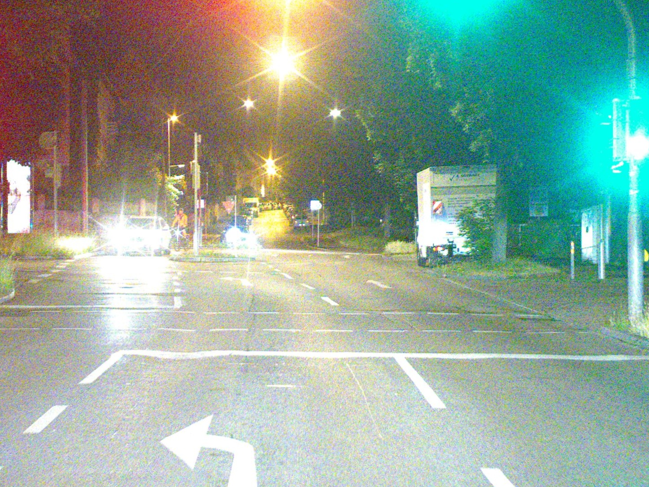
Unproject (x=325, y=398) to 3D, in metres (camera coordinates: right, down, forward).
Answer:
(0.01, 1.31, 13.26)

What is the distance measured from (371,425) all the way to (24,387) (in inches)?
149

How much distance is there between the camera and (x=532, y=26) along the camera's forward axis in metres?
38.6

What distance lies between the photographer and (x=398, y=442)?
1066 centimetres

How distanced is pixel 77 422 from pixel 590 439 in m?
3.69

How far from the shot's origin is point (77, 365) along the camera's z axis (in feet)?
51.1

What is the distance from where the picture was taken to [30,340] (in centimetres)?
1880

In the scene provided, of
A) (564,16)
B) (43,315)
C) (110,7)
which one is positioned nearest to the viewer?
(43,315)

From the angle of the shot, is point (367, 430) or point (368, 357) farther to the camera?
point (368, 357)

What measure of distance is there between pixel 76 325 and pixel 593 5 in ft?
66.4

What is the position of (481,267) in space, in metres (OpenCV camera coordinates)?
(4.22, 0.64, 42.03)

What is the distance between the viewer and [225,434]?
10.8 metres

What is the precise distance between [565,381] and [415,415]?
10.3 ft

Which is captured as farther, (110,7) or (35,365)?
(110,7)

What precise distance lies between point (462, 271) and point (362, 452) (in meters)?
30.8

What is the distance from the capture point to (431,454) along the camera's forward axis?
32.9ft

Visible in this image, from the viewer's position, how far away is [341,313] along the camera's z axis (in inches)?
988

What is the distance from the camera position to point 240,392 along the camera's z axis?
13411mm

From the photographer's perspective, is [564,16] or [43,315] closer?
[43,315]

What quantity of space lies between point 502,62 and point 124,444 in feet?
100

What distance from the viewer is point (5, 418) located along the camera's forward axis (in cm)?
1151

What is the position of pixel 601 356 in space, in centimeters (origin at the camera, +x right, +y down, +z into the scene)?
(311, 127, 1757)

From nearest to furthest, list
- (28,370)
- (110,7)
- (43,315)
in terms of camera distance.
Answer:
1. (28,370)
2. (43,315)
3. (110,7)
